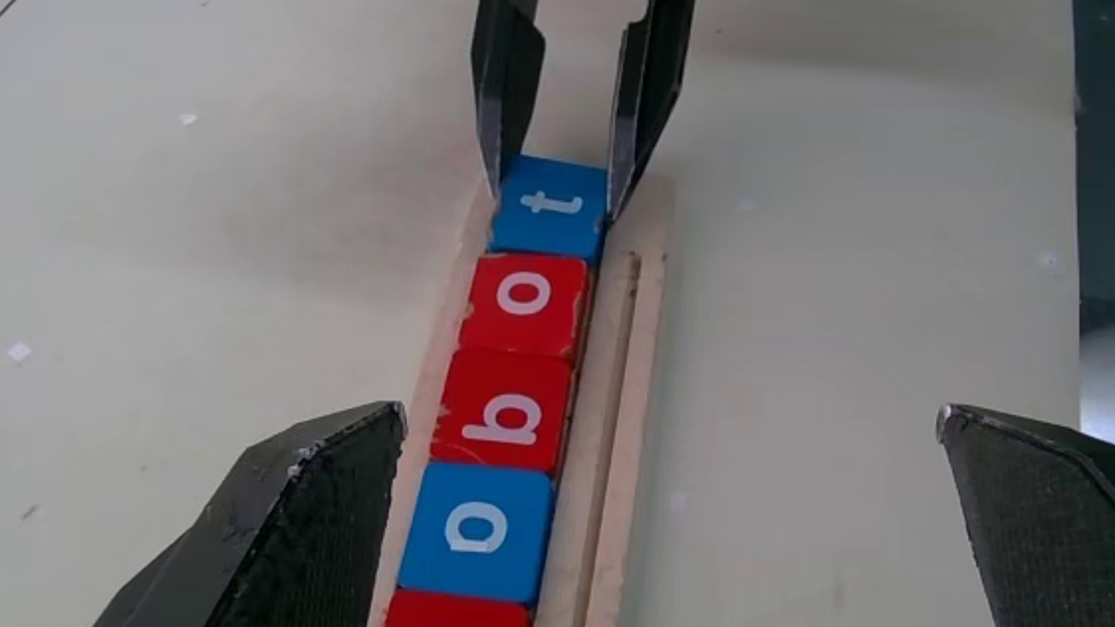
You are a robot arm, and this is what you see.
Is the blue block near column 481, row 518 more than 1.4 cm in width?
Yes
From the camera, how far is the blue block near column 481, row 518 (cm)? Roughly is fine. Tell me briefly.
Measured from the camera, the blue block near column 481, row 518 is 18 cm away.
